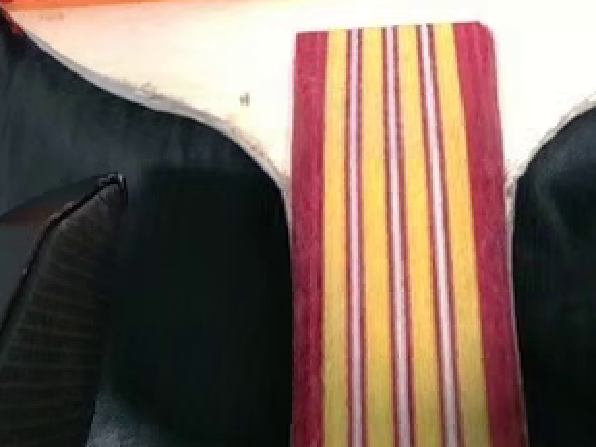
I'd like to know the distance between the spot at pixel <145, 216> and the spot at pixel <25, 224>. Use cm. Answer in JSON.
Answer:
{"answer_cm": 3.2}
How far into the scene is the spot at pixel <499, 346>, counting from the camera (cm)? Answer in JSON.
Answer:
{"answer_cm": 8.9}
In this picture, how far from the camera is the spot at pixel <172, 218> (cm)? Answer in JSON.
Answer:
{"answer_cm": 11.8}
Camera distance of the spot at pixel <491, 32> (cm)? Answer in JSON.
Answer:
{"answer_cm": 10.2}
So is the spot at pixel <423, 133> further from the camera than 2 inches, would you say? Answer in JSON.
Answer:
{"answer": true}
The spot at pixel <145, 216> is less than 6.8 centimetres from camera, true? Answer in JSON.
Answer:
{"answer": false}
